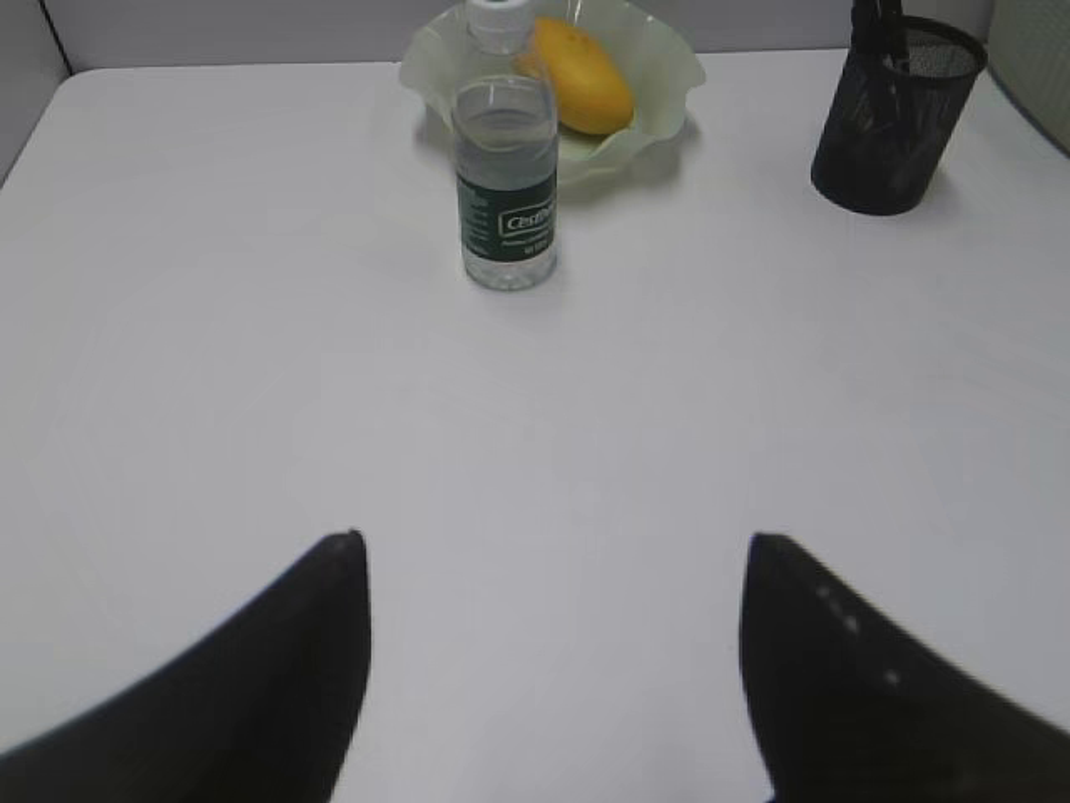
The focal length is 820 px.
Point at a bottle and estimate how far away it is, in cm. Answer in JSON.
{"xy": [504, 101], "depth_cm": 42.3}
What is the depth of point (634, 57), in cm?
63.0
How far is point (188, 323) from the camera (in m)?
0.481
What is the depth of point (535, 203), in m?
0.460
